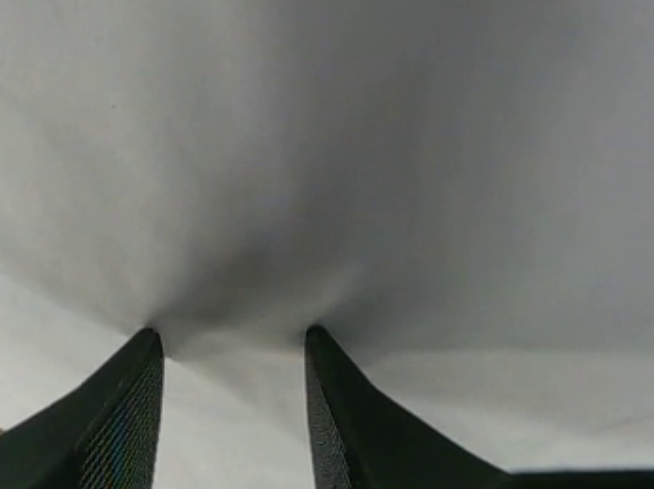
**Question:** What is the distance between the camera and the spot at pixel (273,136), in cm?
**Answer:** around 10.8 centimeters

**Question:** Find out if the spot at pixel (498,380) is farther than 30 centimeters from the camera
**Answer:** no

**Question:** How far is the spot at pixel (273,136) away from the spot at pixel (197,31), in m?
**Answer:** around 0.020 meters

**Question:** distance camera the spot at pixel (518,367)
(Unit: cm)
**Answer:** around 14.2 centimeters

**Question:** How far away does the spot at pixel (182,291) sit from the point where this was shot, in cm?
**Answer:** around 14.8 centimeters

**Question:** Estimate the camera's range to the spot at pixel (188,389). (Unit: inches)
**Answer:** around 7.0 inches

